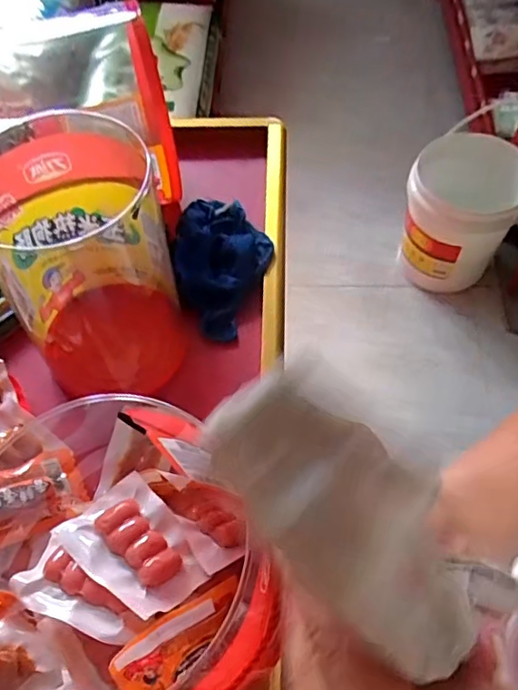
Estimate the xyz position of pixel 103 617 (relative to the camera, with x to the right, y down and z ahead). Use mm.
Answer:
(-95, 168, 305)

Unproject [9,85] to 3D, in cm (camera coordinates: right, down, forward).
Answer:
(-59.3, -57.6, 142.9)

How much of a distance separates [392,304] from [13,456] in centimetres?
125.1

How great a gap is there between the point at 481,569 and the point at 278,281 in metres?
0.398

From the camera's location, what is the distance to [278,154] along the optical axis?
65.5 cm

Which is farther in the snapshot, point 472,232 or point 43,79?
point 43,79

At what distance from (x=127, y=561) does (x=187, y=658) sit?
70mm

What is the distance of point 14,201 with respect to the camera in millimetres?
460

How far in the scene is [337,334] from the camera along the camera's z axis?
143.1 centimetres

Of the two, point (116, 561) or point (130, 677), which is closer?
point (130, 677)

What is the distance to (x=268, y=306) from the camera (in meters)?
0.527

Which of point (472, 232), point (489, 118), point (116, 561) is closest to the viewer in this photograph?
point (116, 561)

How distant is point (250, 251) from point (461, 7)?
6.308 ft

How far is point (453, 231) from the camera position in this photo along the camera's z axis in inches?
53.24

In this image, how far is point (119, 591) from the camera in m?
0.305

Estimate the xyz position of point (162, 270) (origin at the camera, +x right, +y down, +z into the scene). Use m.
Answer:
(-0.091, -0.059, 0.532)

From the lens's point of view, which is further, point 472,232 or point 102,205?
point 472,232

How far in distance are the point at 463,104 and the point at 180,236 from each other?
192.6cm

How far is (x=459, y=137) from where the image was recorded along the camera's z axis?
1445mm

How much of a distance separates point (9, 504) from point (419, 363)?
1.187 meters

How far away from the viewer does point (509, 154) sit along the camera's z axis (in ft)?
4.741

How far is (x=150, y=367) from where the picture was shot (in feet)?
1.687

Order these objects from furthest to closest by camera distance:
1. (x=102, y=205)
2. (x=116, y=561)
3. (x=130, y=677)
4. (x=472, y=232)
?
(x=472, y=232) > (x=102, y=205) > (x=116, y=561) > (x=130, y=677)
